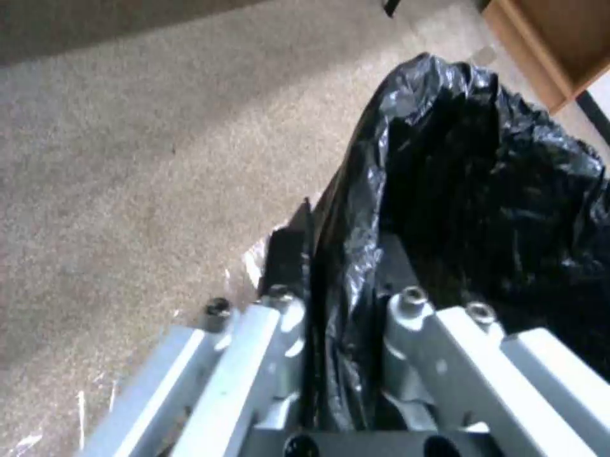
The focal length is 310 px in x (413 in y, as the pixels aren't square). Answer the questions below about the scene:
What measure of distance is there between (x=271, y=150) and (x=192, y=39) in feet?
0.56

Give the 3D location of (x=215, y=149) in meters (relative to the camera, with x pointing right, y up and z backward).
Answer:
(-0.115, 0.078, -0.409)

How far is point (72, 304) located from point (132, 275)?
52 millimetres

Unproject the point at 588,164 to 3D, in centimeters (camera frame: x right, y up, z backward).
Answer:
(16.3, 2.7, -17.5)

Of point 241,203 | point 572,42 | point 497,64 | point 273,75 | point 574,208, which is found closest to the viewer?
point 574,208

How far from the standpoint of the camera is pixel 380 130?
119mm

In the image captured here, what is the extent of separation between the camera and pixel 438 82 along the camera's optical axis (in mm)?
140

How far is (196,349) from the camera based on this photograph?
0.248ft

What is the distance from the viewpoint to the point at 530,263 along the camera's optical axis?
0.21 m

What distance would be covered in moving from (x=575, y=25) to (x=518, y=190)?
1502 mm

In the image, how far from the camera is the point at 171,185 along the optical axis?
0.36m

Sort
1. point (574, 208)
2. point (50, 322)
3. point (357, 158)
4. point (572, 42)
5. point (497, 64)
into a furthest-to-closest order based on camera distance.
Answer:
point (572, 42)
point (497, 64)
point (50, 322)
point (574, 208)
point (357, 158)

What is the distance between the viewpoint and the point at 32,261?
0.904 feet

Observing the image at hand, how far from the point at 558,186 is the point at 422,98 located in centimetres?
11.5

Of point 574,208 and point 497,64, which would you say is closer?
point 574,208

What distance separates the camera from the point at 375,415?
3.55 inches

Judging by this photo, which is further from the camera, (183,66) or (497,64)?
(497,64)

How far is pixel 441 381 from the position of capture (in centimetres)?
7.3

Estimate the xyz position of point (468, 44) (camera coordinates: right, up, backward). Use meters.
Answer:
(0.538, 0.448, -0.998)

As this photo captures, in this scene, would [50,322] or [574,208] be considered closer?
[574,208]

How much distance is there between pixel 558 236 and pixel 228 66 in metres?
0.43

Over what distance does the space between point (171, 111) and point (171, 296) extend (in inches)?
7.26

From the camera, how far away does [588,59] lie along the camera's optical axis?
120.3 cm
